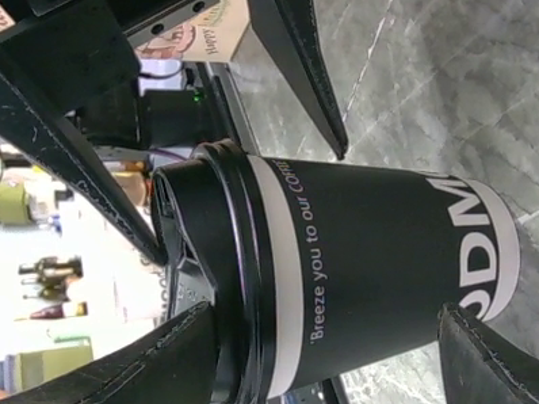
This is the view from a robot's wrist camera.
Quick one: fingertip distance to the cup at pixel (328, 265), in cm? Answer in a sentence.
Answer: The cup at pixel (328, 265) lies roughly 1.4 centimetres from the fingertips.
